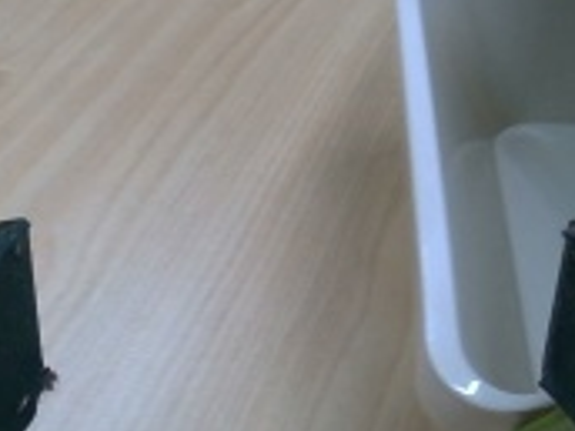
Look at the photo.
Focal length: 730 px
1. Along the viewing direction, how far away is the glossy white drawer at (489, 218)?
0.240 meters
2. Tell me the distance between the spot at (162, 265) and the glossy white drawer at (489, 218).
0.107 meters
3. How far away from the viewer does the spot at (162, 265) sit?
0.230 meters
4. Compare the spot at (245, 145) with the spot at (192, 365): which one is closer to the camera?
the spot at (192, 365)
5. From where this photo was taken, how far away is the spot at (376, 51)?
0.301 meters
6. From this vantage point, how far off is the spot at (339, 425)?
0.194 meters
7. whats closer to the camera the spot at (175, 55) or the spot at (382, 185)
the spot at (382, 185)
